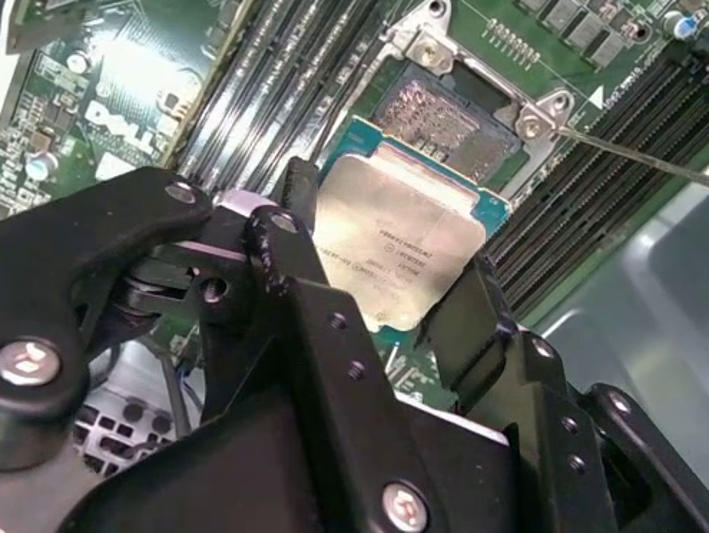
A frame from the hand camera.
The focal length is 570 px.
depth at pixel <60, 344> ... 6.3 centimeters.
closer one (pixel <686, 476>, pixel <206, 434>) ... Pixel <206, 434>.
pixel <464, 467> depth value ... 8.2 centimeters.
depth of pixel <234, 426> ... 6.9 centimeters.
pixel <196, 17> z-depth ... 18.9 centimeters.
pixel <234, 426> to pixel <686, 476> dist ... 8.2 centimeters.
